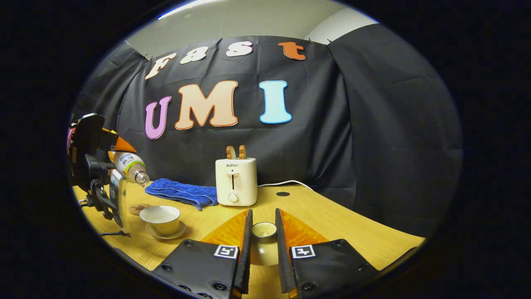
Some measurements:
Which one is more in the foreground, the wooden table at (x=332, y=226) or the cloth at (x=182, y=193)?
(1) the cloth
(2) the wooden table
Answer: (2)
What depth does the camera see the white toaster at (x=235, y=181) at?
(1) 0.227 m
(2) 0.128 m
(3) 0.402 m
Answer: (3)
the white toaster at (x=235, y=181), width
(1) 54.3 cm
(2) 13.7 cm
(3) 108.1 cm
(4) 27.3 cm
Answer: (2)
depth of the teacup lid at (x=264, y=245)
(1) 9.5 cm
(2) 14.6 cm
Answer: (1)
